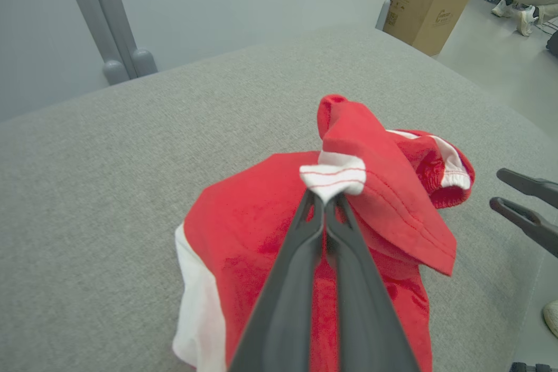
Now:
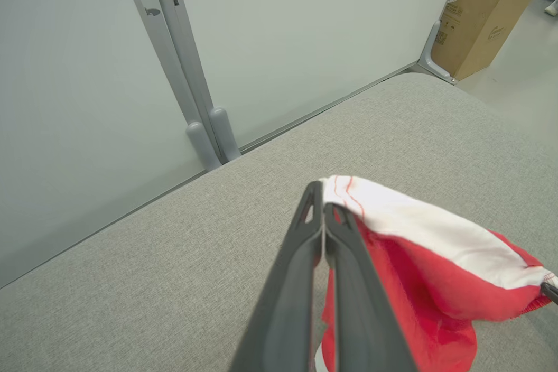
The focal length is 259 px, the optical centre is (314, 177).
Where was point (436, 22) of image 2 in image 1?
[386, 1]
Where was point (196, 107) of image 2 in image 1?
[116, 42]
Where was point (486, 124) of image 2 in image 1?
[418, 62]
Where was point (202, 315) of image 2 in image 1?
[52, 198]
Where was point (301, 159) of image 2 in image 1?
[215, 71]
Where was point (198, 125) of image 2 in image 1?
[117, 64]
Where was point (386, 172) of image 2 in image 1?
[306, 86]
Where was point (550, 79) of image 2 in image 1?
[495, 69]
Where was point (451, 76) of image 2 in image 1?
hidden
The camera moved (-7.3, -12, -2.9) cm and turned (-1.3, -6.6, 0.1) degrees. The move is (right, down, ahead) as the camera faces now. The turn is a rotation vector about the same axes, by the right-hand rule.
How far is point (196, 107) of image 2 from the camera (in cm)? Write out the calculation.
In image 1: (116, 42)
Lens distortion: too large to triangulate
Depth by eye ≈ 54.3 cm
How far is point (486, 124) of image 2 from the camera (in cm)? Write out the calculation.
In image 1: (418, 62)
Lens distortion: small
Corrected for the turn = (418, 62) rotated by (1.3, 6.6, -0.1) degrees = (456, 48)
Disparity in y = 48 - 124 = -76 px
Pixels from centre = 48 - 177 = -129 px
Depth = (focal length · move down - pixels from centre · move ahead) / disparity = (259 · (-12) - (-129) · (-2.9)) / (-76) = (-3108 - 374.1) / (-76) = -3482.1 / (-76) = 45.8 cm
